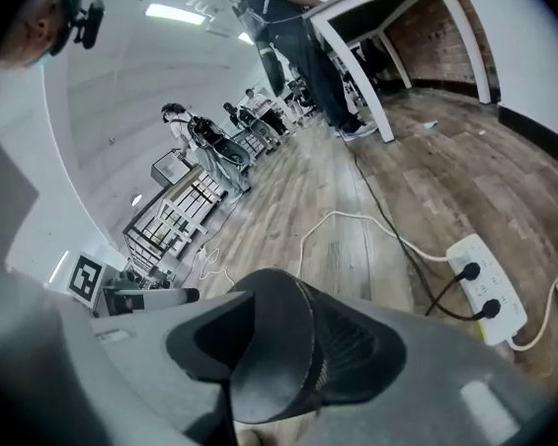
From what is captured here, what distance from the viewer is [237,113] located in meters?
2.842

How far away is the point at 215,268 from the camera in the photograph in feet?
3.320

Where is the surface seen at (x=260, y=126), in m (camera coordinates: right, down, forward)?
(-0.458, -2.269, 3.139)

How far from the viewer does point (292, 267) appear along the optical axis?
55.2 centimetres

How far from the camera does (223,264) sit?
970 millimetres

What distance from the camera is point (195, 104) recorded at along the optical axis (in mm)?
3769

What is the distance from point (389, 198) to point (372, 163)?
0.938 ft

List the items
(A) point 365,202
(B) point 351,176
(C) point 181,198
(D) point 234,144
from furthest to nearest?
(C) point 181,198 → (D) point 234,144 → (B) point 351,176 → (A) point 365,202

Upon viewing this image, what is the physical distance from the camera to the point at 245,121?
9.872 ft

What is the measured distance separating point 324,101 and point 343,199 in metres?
0.733

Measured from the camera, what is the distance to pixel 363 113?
118.4cm

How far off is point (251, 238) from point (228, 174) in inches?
53.48

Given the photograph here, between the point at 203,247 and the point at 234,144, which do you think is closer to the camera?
the point at 203,247

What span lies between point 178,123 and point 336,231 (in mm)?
2180

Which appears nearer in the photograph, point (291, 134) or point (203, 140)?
point (203, 140)

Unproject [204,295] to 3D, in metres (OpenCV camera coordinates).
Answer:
(-0.481, 0.470, 0.863)

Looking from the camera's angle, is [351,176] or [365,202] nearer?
[365,202]

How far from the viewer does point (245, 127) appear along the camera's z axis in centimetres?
314.0

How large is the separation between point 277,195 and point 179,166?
1.954 metres

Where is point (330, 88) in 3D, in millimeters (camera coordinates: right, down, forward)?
(318, -856, 717)

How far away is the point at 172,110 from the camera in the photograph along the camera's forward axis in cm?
139.6

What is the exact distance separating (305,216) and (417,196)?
1.543ft

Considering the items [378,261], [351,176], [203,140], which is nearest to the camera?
[378,261]
